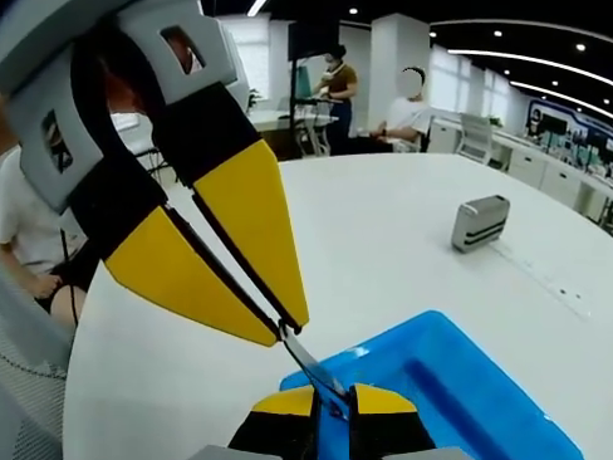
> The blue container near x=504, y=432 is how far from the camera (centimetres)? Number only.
9.7
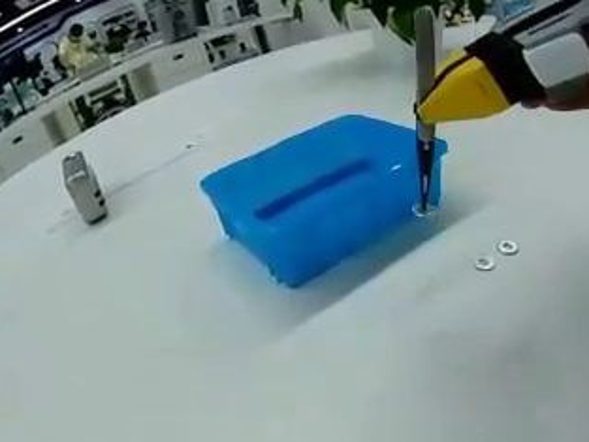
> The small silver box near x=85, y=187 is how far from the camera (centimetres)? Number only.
41.3
